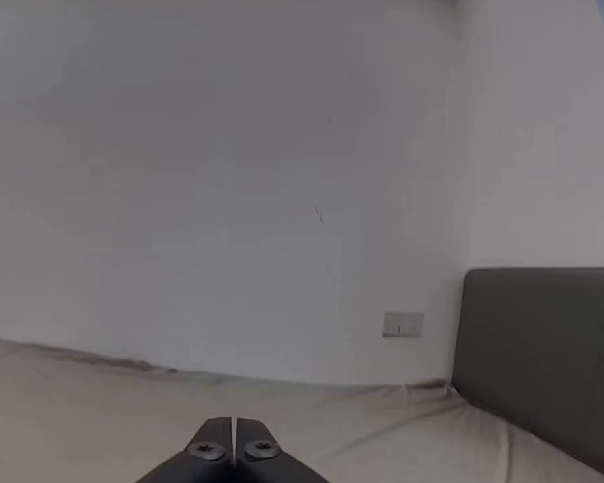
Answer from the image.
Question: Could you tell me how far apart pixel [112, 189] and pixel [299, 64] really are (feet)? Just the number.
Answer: 3.0

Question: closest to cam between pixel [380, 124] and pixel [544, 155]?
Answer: pixel [544, 155]

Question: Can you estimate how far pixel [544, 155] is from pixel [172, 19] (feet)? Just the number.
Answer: 5.2

